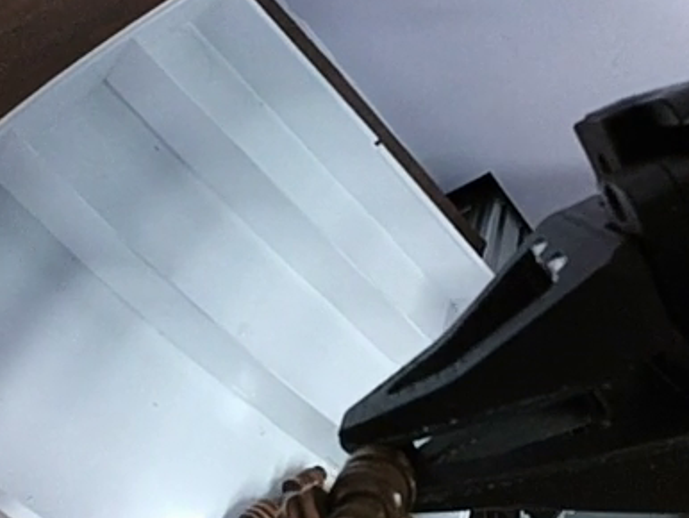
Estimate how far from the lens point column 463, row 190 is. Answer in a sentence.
Point column 463, row 190 sits 52.9 centimetres from the camera.
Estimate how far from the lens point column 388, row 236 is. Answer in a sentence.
Point column 388, row 236 sits 38.2 centimetres from the camera.
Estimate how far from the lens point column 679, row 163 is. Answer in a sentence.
Point column 679, row 163 sits 9.4 centimetres from the camera.
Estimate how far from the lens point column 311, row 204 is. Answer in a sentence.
Point column 311, row 204 sits 34.3 centimetres from the camera.
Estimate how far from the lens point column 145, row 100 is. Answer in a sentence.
Point column 145, row 100 sits 27.0 centimetres from the camera.
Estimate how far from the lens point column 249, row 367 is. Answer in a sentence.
Point column 249, row 367 sits 24.2 centimetres from the camera.
